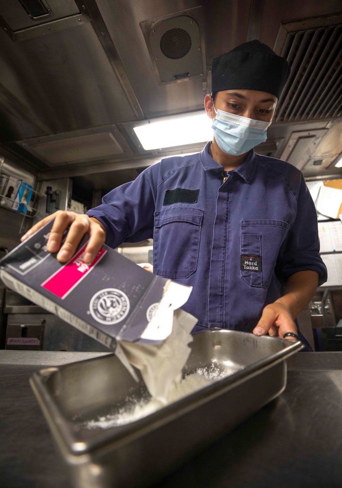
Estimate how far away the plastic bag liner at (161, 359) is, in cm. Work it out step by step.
Opposite edges: (134, 378), (195, 318)
True size ≈ 14.1 cm
Apparent size = √((195 - 134)² + (378 - 318)²) = 86 px
Focal length ≈ 250 px
Distance = focal length · true size / apparent size = 250 · 14.1 / 86 = 41.0 cm
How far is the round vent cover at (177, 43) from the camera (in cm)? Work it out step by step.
Opposite edges: (159, 43), (191, 43)
True size ≈ 18.8 cm
Apparent size = 191 - 159 = 32 px
Distance = focal length · true size / apparent size = 250 · 18.8 / 32 = 146.9 cm
